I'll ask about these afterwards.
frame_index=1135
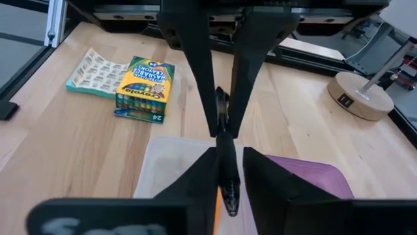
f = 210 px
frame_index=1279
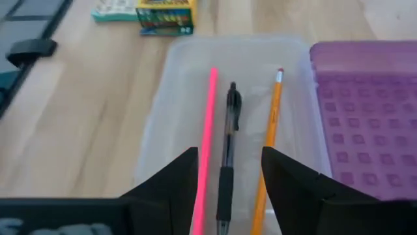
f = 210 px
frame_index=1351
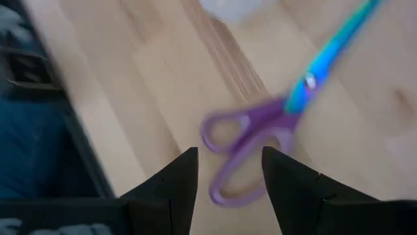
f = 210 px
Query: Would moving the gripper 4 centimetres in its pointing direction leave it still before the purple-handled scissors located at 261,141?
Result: Yes.
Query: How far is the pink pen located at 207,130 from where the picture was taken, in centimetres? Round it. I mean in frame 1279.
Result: 20 centimetres.
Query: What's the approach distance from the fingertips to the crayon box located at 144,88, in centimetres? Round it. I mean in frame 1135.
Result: 21 centimetres.
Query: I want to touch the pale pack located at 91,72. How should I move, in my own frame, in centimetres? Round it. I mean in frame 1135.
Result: Left: 20 centimetres, up: 1 centimetre, forward: 24 centimetres.
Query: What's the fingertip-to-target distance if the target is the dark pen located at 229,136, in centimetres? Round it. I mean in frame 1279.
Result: 8 centimetres.
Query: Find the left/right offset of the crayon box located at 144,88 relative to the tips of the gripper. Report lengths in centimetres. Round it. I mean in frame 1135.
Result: Left: 11 centimetres.
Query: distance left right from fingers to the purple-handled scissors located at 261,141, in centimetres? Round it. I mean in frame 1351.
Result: Right: 3 centimetres.
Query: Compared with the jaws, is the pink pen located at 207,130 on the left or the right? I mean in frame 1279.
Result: Left.
